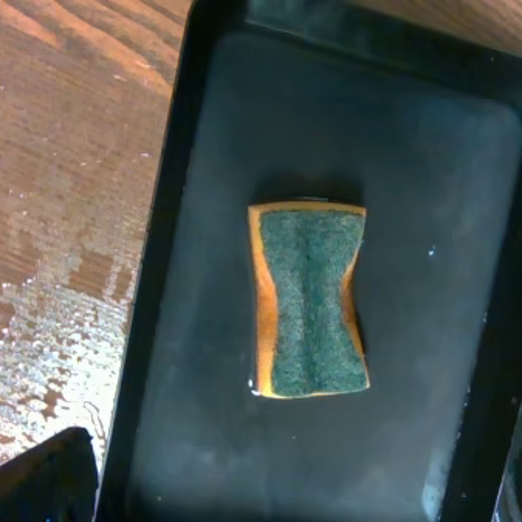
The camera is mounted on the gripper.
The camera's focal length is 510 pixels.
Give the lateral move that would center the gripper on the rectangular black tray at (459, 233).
0.081m right.
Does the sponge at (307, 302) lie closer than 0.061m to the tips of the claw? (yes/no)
No.
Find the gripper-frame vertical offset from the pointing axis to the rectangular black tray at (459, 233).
0.024m down.
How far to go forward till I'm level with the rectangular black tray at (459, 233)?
About 0.182m.
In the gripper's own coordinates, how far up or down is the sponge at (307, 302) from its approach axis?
0.038m down.
